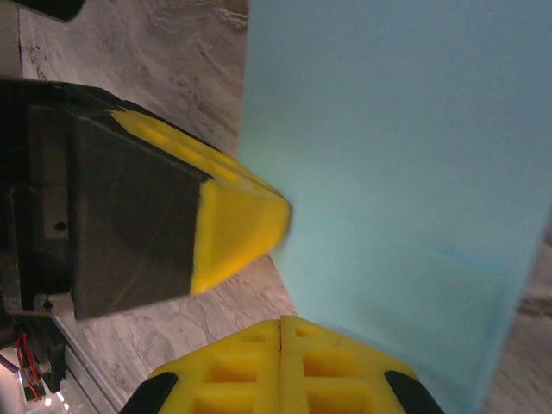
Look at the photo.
1. Distance of the paper located at (405, 172) from the lens? Round it.
I'd say 9 centimeters.
2. Depth of pixel (128, 366) minus depth of pixel (169, 217)? Round it.
By about 14 centimeters.
3. dist the paper located at (405, 172) to pixel (128, 366)? Round it.
~23 centimeters
